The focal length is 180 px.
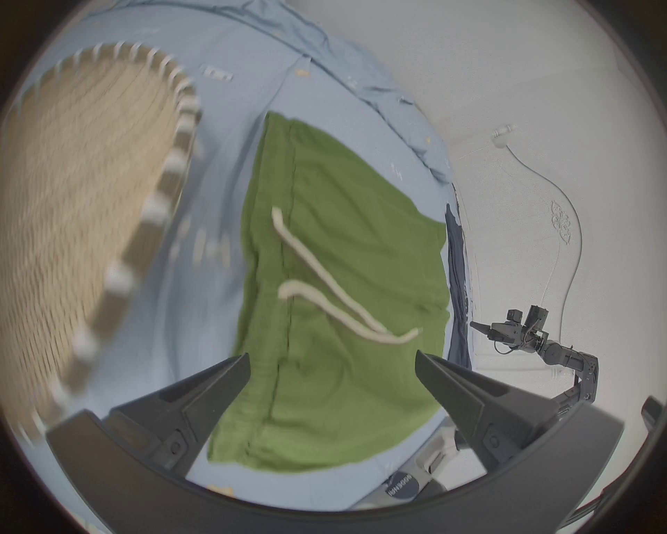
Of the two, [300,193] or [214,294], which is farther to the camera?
[300,193]

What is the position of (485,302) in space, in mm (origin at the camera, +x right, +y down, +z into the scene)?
(771, 176, 740)

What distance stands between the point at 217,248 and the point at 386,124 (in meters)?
0.585

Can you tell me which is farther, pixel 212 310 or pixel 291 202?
pixel 291 202

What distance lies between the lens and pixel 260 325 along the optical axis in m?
0.115

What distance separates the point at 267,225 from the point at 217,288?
0.208 feet

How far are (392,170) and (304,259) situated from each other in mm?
353

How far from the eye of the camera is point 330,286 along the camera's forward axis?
0.172 meters

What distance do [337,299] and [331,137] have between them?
0.227 meters

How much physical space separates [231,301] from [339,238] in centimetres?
11.6

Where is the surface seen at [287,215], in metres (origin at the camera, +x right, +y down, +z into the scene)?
(-0.039, -0.044, 0.146)

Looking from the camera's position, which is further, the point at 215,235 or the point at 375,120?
the point at 375,120

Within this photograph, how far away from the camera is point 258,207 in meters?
0.134

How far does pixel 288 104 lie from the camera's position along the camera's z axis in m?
0.210

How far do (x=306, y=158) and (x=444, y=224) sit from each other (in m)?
0.470

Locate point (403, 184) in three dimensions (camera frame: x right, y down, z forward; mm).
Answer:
(173, -206, 407)

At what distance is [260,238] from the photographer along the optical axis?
0.427 ft

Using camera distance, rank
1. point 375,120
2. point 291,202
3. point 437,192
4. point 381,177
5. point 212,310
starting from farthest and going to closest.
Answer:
point 437,192 → point 375,120 → point 381,177 → point 291,202 → point 212,310

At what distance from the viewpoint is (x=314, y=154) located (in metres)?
0.189

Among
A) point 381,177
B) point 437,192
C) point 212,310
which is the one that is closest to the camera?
point 212,310

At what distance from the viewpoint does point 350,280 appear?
7.67 inches

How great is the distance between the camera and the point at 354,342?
0.624 feet

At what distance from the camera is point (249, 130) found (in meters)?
0.164
